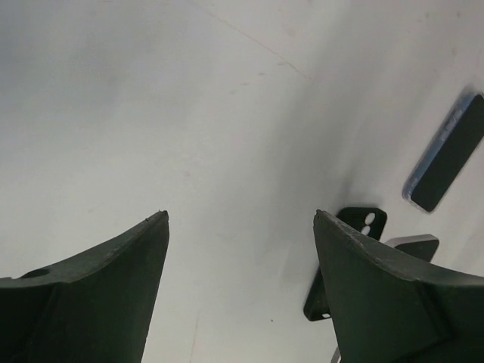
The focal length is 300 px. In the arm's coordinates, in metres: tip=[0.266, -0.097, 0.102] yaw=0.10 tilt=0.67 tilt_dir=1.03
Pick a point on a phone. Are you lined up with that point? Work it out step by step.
Phone: pixel (457, 138)
Where the gripper would land if lowered vertically: (189, 168)
Gap right in the picture: about 0.331 m
Gap up in the picture: about -0.005 m, after correcting for the viewing angle (in raw pixels, the point is above the landing spot)
Picture right, in the arm's axes = (cos(yaw), sin(yaw)) = (cos(0.10), sin(0.10)) = (0.995, 0.100)
Picture up, in the arm's axes = (-sin(yaw), cos(yaw)) = (-0.100, 0.995)
Move = gap right * picture right + gap up * picture up = 0.331 * (0.995, 0.100) + (-0.005) * (-0.100, 0.995) = (0.330, 0.028) m
New position = tip + move = (0.266, -0.097) + (0.330, 0.028) = (0.596, -0.069) m
Distance to move = sqrt(0.330^2 + 0.028^2) = 0.331 m
Lined up (within 0.02 m)? 0.331 >= 0.02, so no
